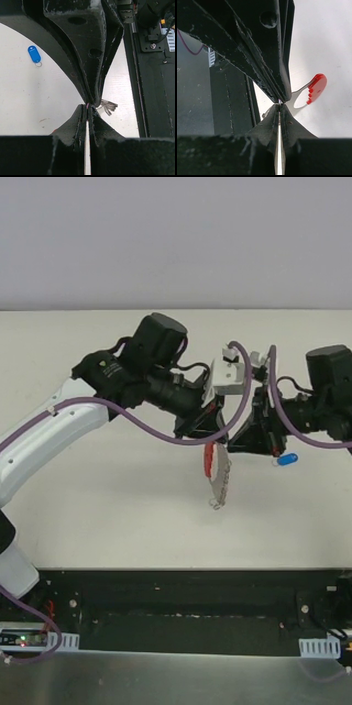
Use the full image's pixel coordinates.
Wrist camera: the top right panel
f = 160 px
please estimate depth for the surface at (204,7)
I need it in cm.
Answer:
It's about 6 cm away.
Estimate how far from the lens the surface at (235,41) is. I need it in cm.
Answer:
Approximately 8 cm.
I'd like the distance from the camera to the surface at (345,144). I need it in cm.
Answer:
Approximately 3 cm.
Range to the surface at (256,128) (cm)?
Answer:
Roughly 9 cm from the viewpoint.
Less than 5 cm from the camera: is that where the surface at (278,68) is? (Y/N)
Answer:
N
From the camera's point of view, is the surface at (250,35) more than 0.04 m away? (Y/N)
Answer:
Y
